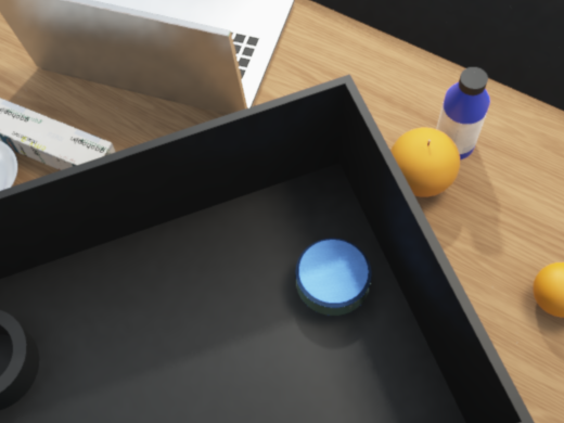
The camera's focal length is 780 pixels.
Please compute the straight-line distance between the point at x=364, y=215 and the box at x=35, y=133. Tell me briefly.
My estimate is 43.0 cm.
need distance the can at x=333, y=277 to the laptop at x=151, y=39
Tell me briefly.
Roughly 34.5 cm.
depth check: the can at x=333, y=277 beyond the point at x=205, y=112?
no
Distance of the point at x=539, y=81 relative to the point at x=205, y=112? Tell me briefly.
That's roughly 50.7 cm.
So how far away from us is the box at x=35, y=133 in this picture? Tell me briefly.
It's about 98.6 cm away.
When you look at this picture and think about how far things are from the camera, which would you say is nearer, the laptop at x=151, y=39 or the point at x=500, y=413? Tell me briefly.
The point at x=500, y=413 sits closer.
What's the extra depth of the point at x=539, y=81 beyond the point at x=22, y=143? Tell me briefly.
Around 20.3 cm, I think.
